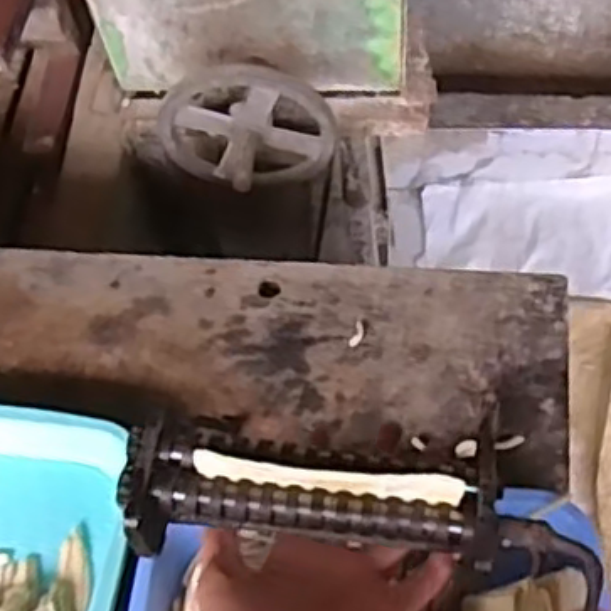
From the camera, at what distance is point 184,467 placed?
0.47 metres

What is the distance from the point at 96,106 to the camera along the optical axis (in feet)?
3.86

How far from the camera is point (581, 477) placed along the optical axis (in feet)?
4.93

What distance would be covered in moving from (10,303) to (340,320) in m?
0.29

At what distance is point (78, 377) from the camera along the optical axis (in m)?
0.79

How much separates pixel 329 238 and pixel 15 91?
0.58 meters

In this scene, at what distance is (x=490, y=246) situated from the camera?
176.6 centimetres

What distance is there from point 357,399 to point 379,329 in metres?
0.06

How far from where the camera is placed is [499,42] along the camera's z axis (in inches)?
80.13

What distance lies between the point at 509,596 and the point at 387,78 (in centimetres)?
67.1

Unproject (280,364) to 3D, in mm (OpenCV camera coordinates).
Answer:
(-19, 46, 776)

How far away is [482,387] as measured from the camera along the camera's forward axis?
0.74 meters

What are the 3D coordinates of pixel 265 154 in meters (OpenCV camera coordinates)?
(-0.048, -0.188, 1.158)

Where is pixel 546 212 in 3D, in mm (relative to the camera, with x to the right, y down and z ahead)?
(459, -178, 1759)

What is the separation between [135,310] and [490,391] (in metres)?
0.31

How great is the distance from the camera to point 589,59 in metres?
2.04

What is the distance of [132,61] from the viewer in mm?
1113
